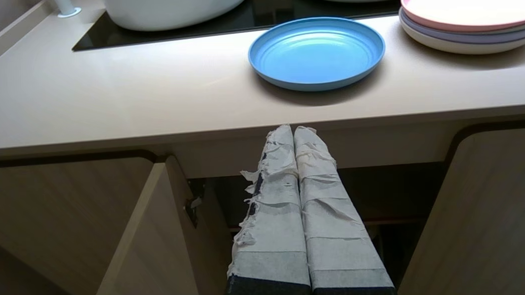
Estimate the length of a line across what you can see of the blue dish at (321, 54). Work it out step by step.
Real span ≈ 19.5 cm
Edge pixels: (248, 54), (383, 54)
Span in pixels = 383 - 248 = 135 px
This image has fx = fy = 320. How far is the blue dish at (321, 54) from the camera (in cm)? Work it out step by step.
Distance = focal length × real span / span in pixels = 320 × 19.5 / 135 = 46.2 cm
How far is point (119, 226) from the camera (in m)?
0.569
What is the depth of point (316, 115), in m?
0.406
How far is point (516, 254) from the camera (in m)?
0.642
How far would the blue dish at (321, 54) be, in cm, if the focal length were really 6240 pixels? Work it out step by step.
Distance = focal length × real span / span in pixels = 6240 × 19.5 / 135 = 901.3 cm
